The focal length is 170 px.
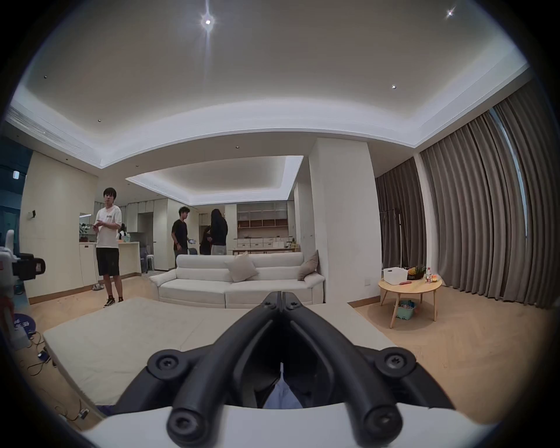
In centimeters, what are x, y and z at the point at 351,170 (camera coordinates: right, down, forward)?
(98.9, -73.3, 207.1)

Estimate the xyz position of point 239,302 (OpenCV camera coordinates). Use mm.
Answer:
(-544, 1042, 2021)

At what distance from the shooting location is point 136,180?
2931mm

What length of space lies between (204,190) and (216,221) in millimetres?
2831

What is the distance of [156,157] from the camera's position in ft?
6.915

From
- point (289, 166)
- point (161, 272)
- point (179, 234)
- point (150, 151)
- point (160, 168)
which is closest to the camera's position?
point (150, 151)

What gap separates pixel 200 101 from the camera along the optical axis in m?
1.576

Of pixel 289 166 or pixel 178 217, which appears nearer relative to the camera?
pixel 289 166

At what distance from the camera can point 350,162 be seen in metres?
2.079

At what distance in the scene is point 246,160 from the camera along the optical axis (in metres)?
3.446

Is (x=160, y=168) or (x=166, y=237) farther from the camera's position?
(x=166, y=237)

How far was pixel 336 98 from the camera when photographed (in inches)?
66.49

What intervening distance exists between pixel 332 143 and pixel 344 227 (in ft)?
3.899

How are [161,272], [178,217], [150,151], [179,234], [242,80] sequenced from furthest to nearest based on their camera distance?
[178,217] > [161,272] > [179,234] > [150,151] > [242,80]

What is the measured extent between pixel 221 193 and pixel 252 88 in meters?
4.828

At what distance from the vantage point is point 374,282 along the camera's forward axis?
1974mm

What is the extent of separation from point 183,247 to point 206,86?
118.30 inches

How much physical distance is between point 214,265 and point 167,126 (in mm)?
2396

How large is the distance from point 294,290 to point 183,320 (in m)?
1.437

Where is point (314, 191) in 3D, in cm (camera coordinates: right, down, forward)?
(53.4, -49.8, 246.4)

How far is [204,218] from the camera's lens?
7.417 meters

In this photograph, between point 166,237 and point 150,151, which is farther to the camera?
point 166,237

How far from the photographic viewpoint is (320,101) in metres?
1.768
